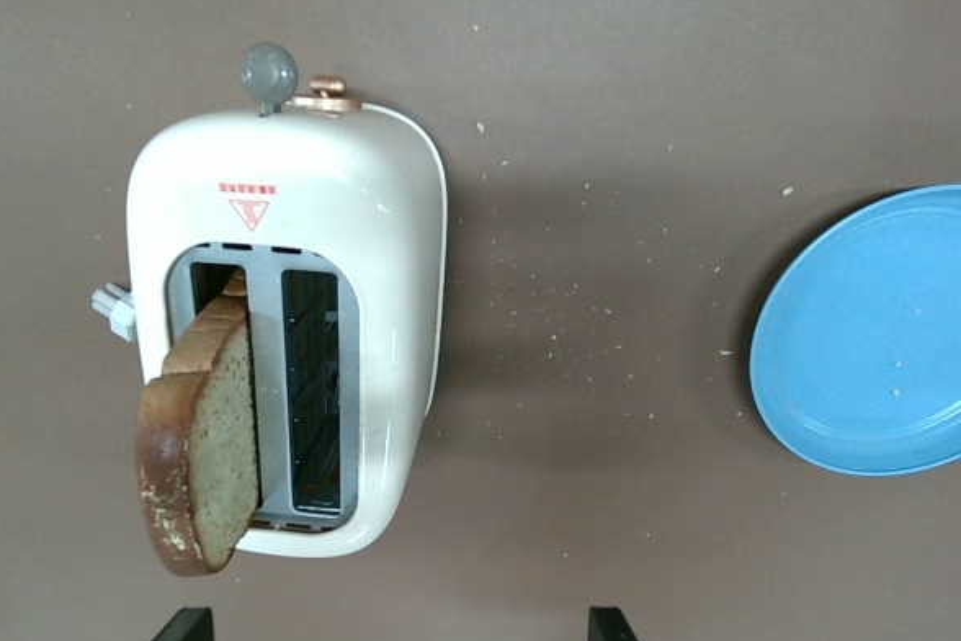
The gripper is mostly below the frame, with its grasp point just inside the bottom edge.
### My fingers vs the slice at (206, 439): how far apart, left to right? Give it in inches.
3.3 inches left.

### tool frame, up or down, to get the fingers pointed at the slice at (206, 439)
Up.

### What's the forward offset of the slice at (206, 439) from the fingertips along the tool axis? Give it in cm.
Approx. 8.8 centimetres.

